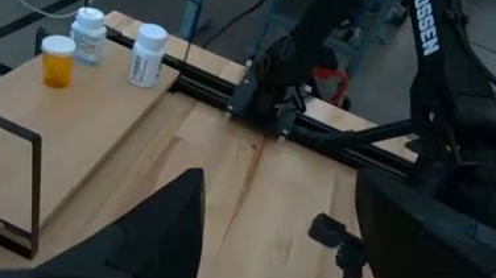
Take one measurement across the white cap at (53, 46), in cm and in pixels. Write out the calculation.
Actual size ~ 4.5 cm
Edge pixels: (41, 46), (75, 46)
Size in pixels = 75 - 41 = 34 px
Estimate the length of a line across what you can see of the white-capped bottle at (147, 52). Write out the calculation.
Actual size ~ 10.1 cm
Edge pixels: (140, 86), (154, 24)
Size in pixels = sqrt((154 - 140)**2 + (86 - 24)**2) = 64 px
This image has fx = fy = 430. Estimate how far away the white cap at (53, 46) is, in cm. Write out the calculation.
Depth = focal length * actual size / size in pixels = 430 * 4.5 / 34 = 56.9 cm
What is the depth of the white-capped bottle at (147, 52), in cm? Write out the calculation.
Depth = focal length * actual size / size in pixels = 430 * 10.1 / 64 = 67.9 cm
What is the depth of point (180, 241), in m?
0.081
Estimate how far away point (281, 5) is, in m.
2.442
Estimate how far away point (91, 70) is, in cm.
69.3
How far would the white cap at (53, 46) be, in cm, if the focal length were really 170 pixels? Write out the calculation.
Depth = focal length * actual size / size in pixels = 170 * 4.5 / 34 = 22.5 cm
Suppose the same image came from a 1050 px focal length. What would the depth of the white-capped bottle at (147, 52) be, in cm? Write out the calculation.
Depth = focal length * actual size / size in pixels = 1050 * 10.1 / 64 = 165.7 cm
